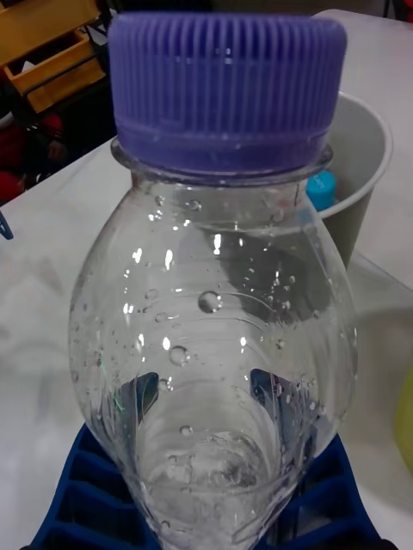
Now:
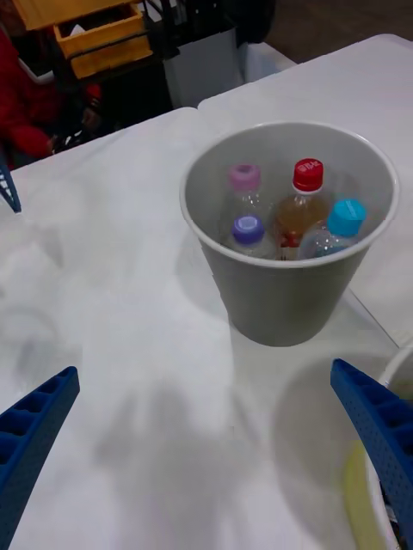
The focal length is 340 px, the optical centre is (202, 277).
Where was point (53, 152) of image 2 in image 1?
[25, 190]
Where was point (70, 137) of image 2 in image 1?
[41, 173]
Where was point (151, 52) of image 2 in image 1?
[104, 74]
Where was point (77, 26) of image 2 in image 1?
[26, 62]
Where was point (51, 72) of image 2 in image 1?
[9, 114]
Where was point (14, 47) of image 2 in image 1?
out of view
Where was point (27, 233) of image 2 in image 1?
[18, 268]
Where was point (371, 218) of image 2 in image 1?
[361, 169]
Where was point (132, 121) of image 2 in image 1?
[99, 145]
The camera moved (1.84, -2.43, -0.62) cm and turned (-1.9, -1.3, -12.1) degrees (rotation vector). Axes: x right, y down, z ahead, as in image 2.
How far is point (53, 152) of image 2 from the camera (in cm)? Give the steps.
Same point in image 1: (25, 190)
Lens distortion: small
Without the rotation = (25, 190) rotated by (1.9, 1.3, 12.1) degrees = (56, 144)
Disparity in y = 144 - 152 = -8 px, too small to triangulate
Depth by eye ≈ 152.1 cm
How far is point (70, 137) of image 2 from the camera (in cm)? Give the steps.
Same point in image 1: (41, 173)
Lens distortion: small
Without the rotation = (41, 173) rotated by (1.9, 1.3, 12.1) degrees = (75, 131)
Disparity in y = 131 - 137 = -6 px, too small to triangulate
Depth by eye ≈ 159.9 cm
